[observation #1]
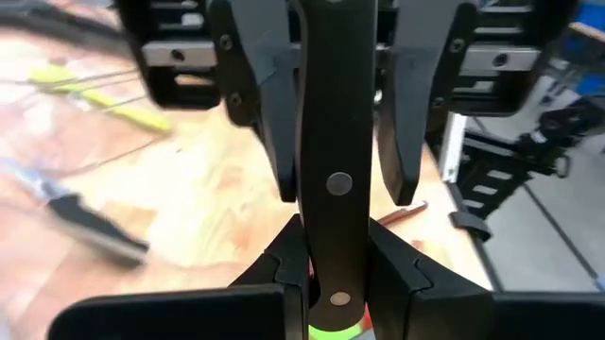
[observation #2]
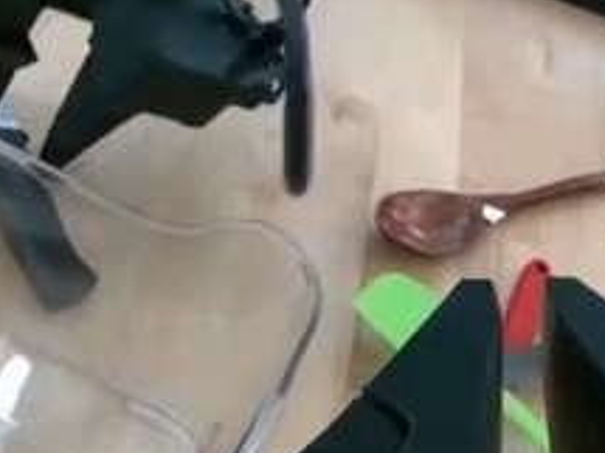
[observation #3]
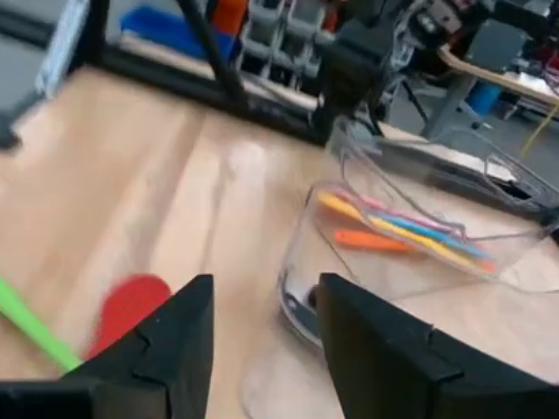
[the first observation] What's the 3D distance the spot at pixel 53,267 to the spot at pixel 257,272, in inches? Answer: about 10 inches
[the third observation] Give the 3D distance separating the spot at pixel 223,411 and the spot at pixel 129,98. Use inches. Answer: about 17 inches
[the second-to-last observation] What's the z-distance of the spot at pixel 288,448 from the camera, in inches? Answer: about 14 inches
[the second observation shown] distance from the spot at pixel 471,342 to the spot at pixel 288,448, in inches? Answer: about 11 inches
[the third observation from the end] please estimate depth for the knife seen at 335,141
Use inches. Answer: about 3 inches
